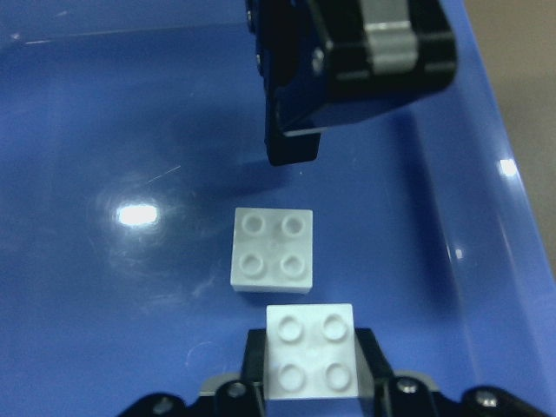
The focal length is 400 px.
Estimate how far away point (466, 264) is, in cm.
17.1
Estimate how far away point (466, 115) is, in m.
0.17
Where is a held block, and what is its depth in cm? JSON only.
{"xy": [311, 349], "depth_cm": 14.2}
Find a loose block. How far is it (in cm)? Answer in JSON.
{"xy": [272, 249], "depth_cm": 16.3}
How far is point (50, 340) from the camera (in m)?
0.17
